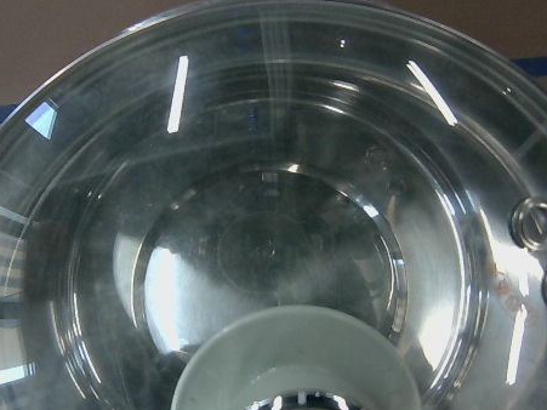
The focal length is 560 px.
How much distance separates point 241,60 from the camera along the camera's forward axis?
18.4cm

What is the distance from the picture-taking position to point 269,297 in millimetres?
279

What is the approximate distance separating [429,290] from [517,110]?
0.10 metres

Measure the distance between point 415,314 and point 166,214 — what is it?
126 millimetres

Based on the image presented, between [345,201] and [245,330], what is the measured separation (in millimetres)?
135

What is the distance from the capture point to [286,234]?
0.28 meters

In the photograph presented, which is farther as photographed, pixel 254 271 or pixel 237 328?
pixel 254 271

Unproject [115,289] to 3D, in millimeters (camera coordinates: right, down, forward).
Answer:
(-73, 39, 254)

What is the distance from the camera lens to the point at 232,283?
27.6 centimetres

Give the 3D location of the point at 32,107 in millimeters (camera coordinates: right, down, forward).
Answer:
(-75, -30, 171)

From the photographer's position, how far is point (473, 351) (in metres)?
0.25

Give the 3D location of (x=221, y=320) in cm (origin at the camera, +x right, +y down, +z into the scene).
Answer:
(-2.6, 5.8, 27.7)

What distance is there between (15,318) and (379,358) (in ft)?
0.42

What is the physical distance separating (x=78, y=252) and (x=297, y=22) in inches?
5.17

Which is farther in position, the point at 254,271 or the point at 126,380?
the point at 254,271

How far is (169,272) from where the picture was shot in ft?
0.87

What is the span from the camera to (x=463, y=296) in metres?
0.25

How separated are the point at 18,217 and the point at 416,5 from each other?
22.6 centimetres

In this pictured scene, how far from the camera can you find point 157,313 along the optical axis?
270 millimetres

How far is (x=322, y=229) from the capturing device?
280mm

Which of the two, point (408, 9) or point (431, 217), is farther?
point (408, 9)

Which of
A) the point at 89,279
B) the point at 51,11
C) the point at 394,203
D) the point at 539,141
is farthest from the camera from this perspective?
the point at 51,11

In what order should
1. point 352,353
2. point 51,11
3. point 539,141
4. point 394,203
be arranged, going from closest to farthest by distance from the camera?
point 352,353 < point 539,141 < point 394,203 < point 51,11
